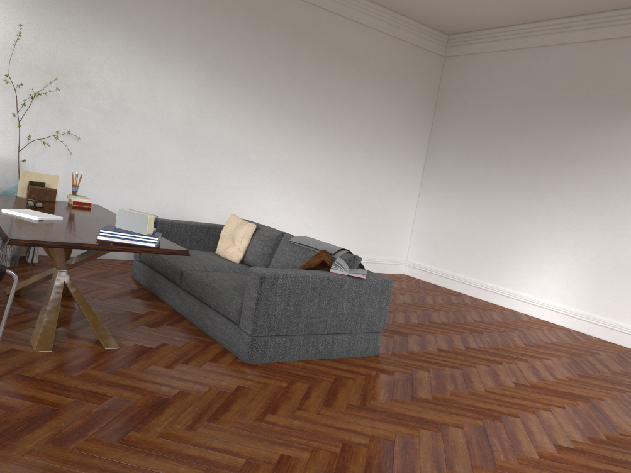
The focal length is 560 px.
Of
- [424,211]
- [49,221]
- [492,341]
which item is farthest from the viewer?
[424,211]

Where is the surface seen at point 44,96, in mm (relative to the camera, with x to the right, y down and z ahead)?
(-2887, -1489, 5992)

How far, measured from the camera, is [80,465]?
90.1 inches

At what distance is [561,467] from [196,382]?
2.12 m

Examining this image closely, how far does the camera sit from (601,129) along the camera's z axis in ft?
22.9

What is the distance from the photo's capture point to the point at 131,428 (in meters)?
2.66

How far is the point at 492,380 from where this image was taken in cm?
435

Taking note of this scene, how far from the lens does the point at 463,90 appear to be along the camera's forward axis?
883 cm

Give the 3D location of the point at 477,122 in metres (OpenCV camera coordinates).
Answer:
(2.48, -1.74, 8.56)

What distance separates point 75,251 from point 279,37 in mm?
3762

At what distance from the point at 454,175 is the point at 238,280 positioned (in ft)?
17.2

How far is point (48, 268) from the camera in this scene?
5.66 metres

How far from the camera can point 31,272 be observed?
538 centimetres

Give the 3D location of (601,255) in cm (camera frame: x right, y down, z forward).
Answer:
(353, 23, 685)

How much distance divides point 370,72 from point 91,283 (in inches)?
204

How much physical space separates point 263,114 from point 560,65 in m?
4.04

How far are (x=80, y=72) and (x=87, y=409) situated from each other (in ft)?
14.9

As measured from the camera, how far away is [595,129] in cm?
706

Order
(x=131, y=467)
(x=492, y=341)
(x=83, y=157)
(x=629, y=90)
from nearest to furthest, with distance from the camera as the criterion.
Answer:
(x=131, y=467), (x=492, y=341), (x=83, y=157), (x=629, y=90)

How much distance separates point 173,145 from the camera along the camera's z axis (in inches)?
271

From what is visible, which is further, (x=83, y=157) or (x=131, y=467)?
(x=83, y=157)

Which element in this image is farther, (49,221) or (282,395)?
(49,221)

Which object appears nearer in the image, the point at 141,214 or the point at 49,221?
the point at 141,214
